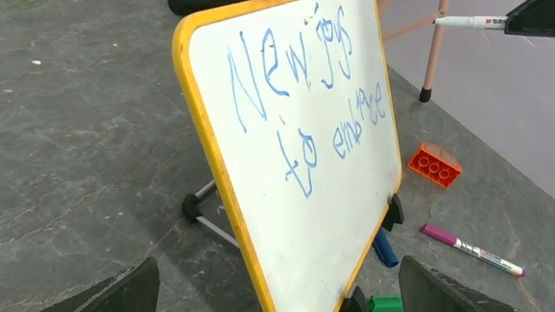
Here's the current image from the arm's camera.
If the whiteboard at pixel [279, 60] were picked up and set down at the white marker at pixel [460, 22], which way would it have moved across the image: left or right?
right
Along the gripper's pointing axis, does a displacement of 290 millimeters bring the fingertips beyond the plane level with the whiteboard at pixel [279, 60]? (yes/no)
Yes.
